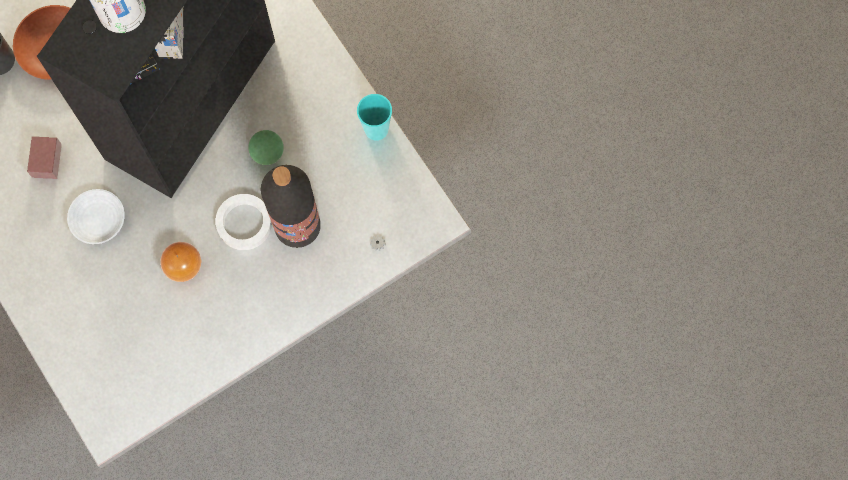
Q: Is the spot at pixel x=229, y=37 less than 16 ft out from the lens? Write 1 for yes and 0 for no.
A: 1
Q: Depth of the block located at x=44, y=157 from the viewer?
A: 10 ft
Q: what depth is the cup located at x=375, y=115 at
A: 10 ft
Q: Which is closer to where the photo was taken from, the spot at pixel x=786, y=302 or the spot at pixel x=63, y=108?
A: the spot at pixel x=63, y=108
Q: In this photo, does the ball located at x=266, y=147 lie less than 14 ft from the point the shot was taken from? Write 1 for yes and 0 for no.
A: 1
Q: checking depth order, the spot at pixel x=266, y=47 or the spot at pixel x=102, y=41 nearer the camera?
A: the spot at pixel x=102, y=41
